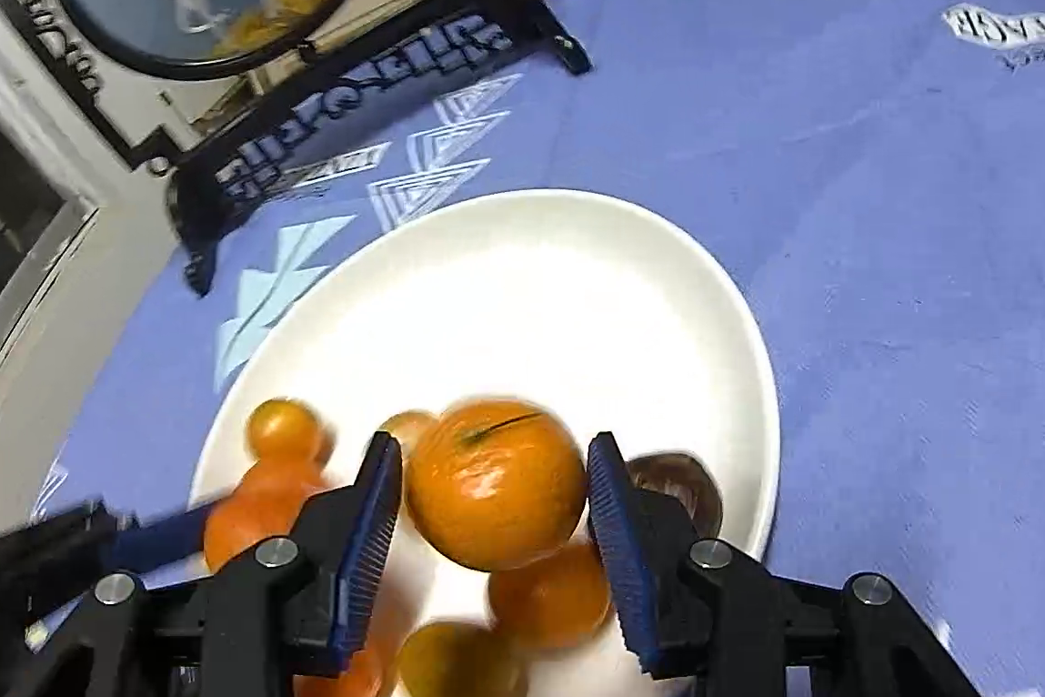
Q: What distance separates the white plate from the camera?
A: Somewhere near 24.0 centimetres.
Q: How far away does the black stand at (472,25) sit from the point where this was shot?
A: Maybe 44.0 centimetres.
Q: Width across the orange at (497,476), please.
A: It measures about 3.8 centimetres.
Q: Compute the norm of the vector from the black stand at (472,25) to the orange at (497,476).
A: My estimate is 43.0 centimetres.
